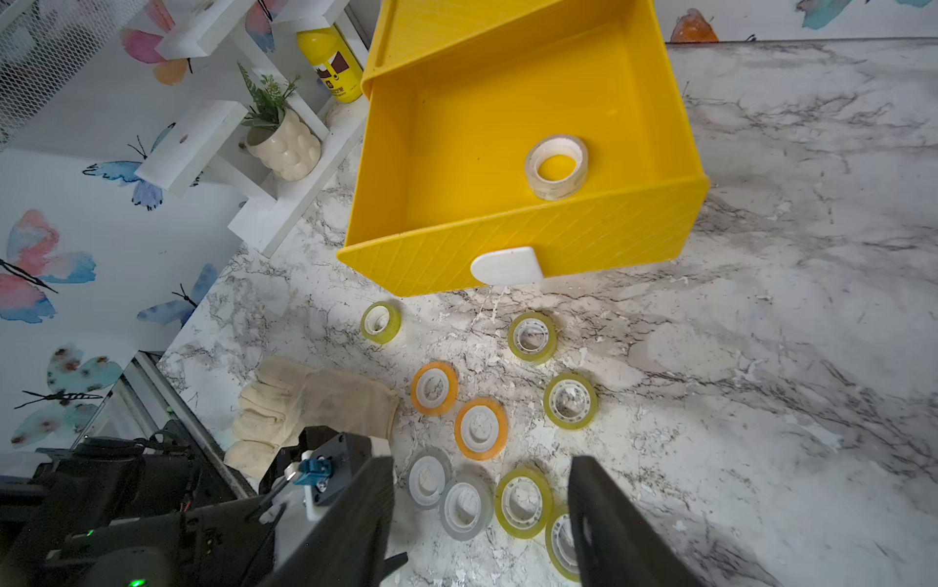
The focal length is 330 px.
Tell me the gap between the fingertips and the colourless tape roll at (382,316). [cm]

Approximately 35.5 cm.

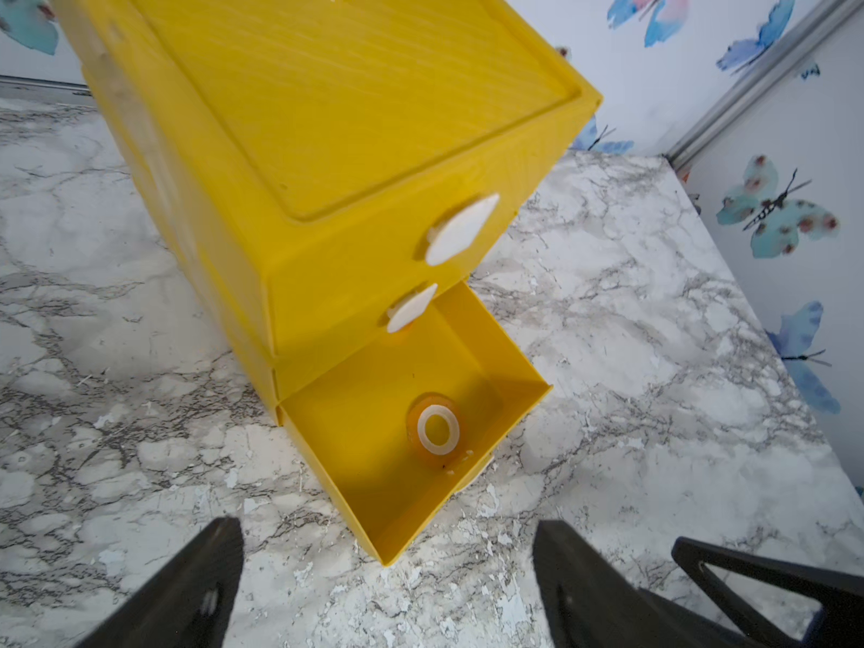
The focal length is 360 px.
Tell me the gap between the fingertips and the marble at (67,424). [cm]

Approximately 28.6 cm.

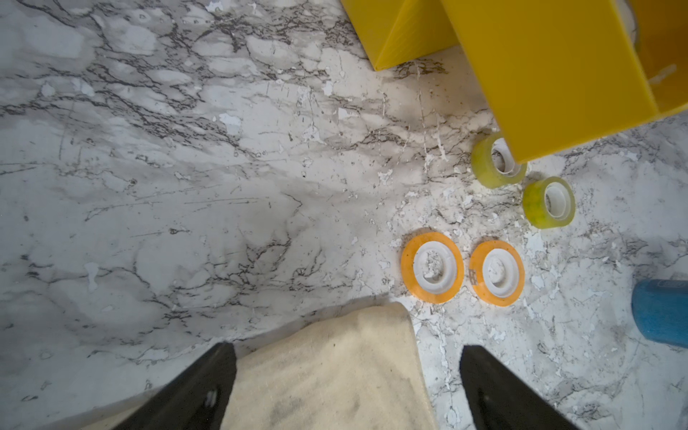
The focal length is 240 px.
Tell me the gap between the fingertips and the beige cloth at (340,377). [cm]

Approximately 8.9 cm.

